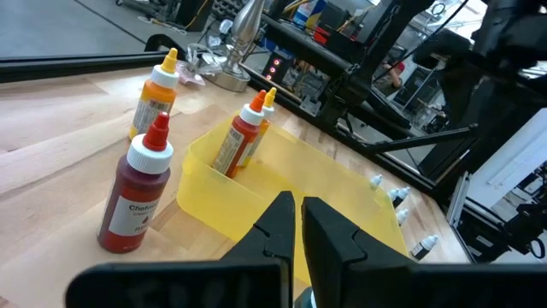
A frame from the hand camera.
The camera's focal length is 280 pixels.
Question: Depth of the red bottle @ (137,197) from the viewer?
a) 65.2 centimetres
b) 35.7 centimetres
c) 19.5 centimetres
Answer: c

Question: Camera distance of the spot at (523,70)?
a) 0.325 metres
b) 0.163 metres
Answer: a

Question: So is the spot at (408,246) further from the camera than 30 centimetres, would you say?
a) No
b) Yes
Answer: b

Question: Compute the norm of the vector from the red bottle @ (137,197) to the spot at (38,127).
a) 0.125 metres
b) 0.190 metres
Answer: b

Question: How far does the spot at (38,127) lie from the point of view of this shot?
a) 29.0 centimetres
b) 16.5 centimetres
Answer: a

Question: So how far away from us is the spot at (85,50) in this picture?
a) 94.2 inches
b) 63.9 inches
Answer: a

